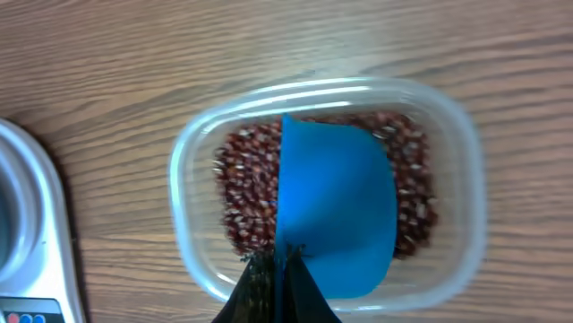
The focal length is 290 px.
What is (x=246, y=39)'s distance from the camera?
0.719 ft

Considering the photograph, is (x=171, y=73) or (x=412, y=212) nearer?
(x=412, y=212)

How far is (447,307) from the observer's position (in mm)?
213

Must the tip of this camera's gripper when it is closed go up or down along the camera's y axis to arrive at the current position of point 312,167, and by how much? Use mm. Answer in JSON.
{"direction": "up", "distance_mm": 32}

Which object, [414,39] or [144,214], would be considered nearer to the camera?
[414,39]

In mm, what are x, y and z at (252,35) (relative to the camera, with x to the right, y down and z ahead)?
(-24, -94, 218)

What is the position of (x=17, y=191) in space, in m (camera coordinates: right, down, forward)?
(-0.206, 0.024, 0.222)

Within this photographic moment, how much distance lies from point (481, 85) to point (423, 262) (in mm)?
129

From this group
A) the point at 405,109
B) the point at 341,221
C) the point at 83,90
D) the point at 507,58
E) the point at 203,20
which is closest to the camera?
the point at 341,221

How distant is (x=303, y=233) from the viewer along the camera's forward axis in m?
0.100

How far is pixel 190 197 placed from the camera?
165 millimetres

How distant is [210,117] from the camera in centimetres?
15.4

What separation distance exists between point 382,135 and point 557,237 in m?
0.145

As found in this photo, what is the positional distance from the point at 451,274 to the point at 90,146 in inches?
11.17

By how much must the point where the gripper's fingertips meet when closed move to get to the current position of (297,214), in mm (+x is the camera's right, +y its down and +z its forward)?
(5, -16, 6)

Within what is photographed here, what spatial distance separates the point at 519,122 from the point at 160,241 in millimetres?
287

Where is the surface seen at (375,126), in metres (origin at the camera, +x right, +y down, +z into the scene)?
(0.054, -0.020, 0.170)

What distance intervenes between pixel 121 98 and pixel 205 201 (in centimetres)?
11.2

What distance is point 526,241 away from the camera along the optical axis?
0.199 m

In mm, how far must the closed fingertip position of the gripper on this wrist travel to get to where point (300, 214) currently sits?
18

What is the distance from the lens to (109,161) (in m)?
0.251

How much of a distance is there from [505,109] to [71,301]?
0.375 meters

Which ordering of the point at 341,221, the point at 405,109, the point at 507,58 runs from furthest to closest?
the point at 507,58 → the point at 405,109 → the point at 341,221

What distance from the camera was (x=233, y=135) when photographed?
18.1cm

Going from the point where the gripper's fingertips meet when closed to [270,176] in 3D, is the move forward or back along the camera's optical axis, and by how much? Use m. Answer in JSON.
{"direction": "forward", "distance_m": 0.085}

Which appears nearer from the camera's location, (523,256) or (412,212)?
(412,212)

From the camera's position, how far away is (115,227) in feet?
0.842
